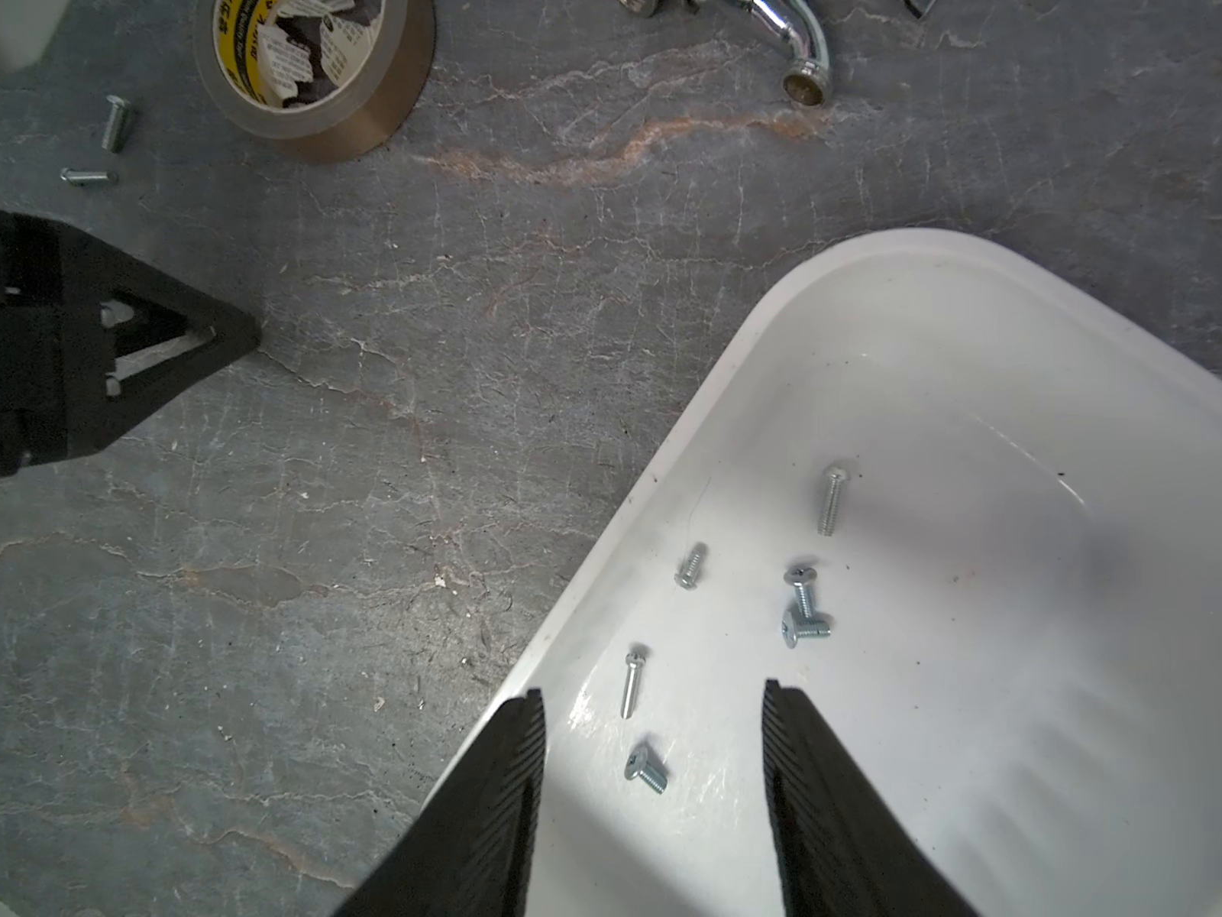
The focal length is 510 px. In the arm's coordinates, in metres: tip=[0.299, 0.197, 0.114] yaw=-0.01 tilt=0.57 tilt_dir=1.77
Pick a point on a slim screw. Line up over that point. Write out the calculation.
Slim screw: at (635, 660)
Where the gripper would land: (690, 612)
Error right in the image ≈ -0.021 m
Error up in the image ≈ -0.017 m
Image right, in the arm's axes = (cos(yaw), sin(yaw)) = (cos(-0.01), sin(-0.01)) = (1.000, -0.010)
Image up, in the arm's axes = (-sin(yaw), cos(yaw)) = (0.010, 1.000)
Move = error right × image right + error up × image up = -0.021 × (1.000, -0.010) + (-0.017) × (0.010, 1.000) = (-0.021, -0.017) m
Target = tip + move = (0.299, 0.197) + (-0.021, -0.017) = (0.278, 0.180) m
Distance to move = √((-0.021)² + (-0.017)²) = 0.027 m
Lined up to begin with (within 0.02 m)? 0.027 ≥ 0.02, so no
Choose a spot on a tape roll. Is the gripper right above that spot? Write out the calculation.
Tape roll: at (376, 55)
Where the gripper would land: (690, 612)
Error right in the image ≈ -0.126 m
Error up in the image ≈ 0.206 m
Image right, in the arm's axes = (cos(yaw), sin(yaw)) = (cos(-0.01), sin(-0.01)) = (1.000, -0.010)
Image up, in the arm's axes = (-sin(yaw), cos(yaw)) = (0.010, 1.000)
Move = error right × image right + error up × image up = -0.126 × (1.000, -0.010) + 0.206 × (0.010, 1.000) = (-0.124, 0.207) m
Target = tip + move = (0.299, 0.197) + (-0.124, 0.207) = (0.175, 0.404) m
Distance to move = √((-0.124)² + 0.207²) = 0.241 m
Lined up (within 0.02 m)? 0.241 ≥ 0.02, so no
